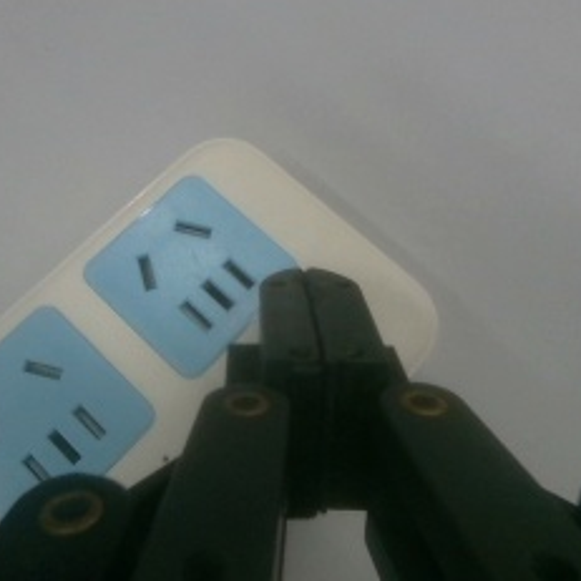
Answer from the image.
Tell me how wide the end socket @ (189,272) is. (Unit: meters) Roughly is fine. About 0.03 m.
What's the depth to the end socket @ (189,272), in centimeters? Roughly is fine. The depth is 12 cm.
